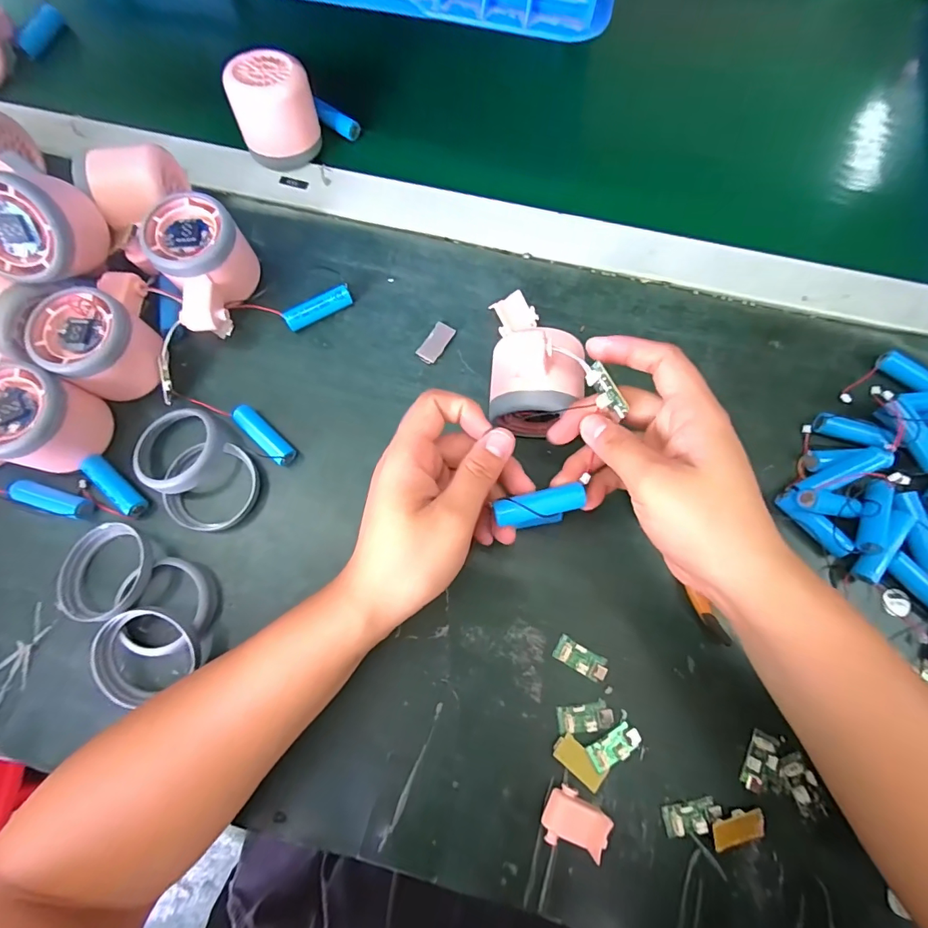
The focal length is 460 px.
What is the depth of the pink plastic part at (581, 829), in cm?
25.4
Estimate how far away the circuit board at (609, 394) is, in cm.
24.0
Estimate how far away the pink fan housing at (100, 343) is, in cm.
30.1
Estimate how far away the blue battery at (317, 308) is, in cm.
33.3
